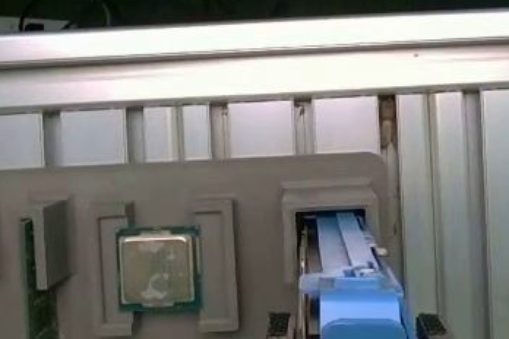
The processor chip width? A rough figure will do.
3 centimetres
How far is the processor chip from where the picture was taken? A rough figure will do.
25 centimetres
